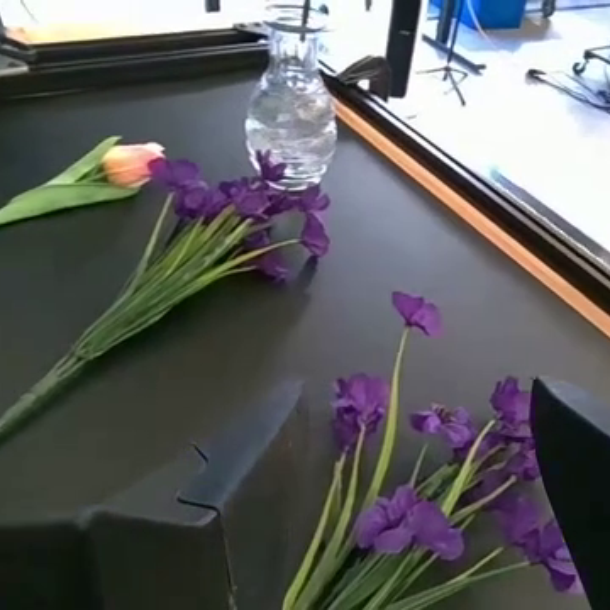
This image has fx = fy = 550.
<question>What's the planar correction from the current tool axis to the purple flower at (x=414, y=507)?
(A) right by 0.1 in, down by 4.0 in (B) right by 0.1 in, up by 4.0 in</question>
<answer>A</answer>
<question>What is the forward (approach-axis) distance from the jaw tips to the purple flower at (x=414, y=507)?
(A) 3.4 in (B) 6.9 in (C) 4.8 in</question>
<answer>A</answer>
